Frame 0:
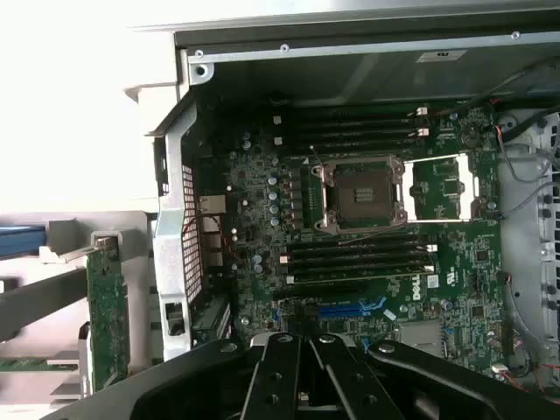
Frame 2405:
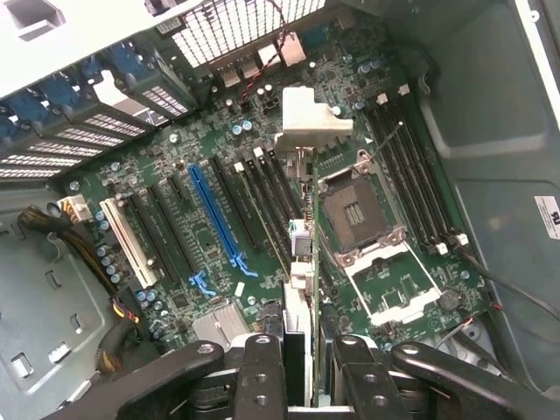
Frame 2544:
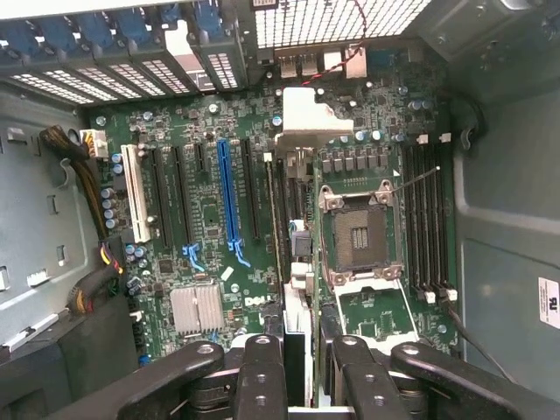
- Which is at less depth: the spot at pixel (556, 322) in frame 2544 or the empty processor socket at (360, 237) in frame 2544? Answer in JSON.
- {"value": "spot at pixel (556, 322) in frame 2544"}
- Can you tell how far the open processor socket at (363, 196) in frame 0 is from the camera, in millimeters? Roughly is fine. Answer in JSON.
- {"value_mm": 350}
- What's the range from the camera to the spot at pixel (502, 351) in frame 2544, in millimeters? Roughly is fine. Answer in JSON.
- {"value_mm": 273}
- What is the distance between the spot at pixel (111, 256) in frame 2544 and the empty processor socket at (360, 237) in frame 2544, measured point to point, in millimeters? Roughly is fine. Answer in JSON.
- {"value_mm": 217}
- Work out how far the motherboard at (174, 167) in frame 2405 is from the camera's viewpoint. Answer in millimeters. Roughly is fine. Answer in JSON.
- {"value_mm": 310}
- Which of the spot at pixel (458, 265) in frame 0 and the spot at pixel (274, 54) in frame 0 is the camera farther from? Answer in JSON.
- {"value": "spot at pixel (458, 265) in frame 0"}
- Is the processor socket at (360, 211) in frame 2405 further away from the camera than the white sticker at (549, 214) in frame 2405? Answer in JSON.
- {"value": true}
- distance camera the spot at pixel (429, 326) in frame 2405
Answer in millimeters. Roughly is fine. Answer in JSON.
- {"value_mm": 333}
